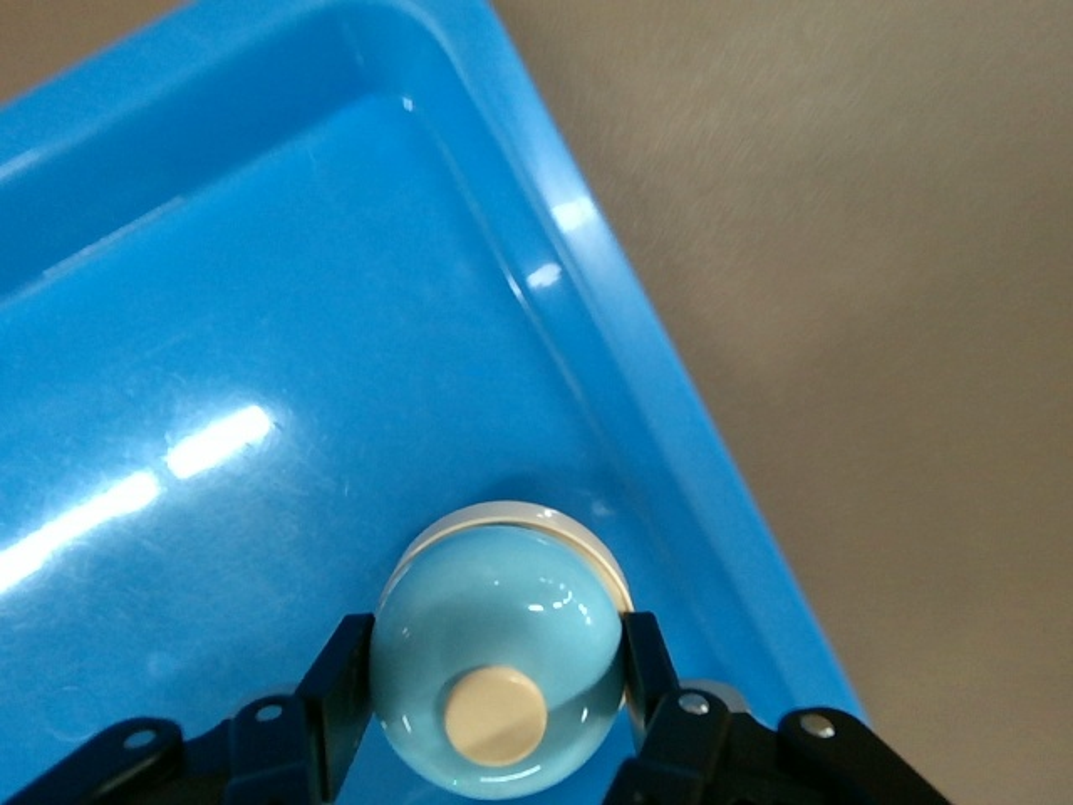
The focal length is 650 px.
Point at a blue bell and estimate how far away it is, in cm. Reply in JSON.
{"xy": [490, 676], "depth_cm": 12.3}
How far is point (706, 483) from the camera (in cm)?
15.6
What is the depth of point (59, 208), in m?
0.156
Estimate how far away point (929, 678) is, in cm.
19.8
